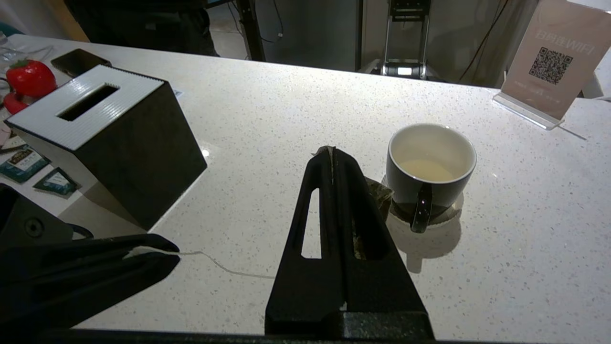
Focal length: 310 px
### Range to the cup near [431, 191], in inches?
approx. 12.1 inches

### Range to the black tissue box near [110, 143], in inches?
approx. 13.1 inches

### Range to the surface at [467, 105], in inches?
approx. 19.9 inches

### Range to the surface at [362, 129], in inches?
approx. 19.6 inches

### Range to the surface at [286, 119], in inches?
approx. 21.1 inches

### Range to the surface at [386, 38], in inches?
approx. 48.1 inches

